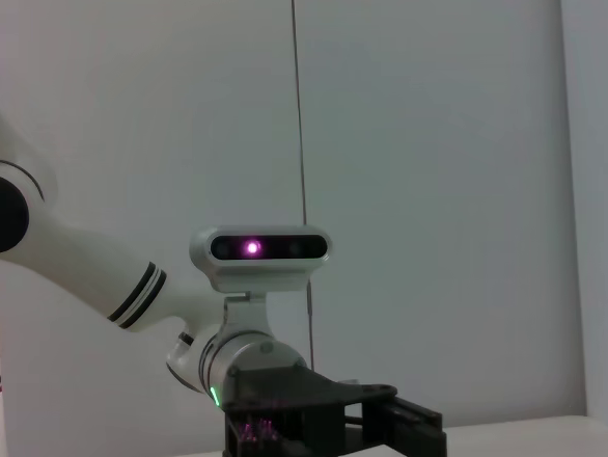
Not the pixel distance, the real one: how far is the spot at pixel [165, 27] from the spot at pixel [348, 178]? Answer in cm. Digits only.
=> 29.2
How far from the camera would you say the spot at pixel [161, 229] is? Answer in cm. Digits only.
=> 78.5
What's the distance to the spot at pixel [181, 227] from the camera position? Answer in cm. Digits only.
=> 78.8
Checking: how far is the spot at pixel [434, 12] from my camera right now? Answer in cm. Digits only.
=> 81.7
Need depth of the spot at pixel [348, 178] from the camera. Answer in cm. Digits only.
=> 81.1
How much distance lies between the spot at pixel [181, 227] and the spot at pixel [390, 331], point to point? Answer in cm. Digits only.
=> 30.3
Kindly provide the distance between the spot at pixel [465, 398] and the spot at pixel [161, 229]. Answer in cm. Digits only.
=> 45.5
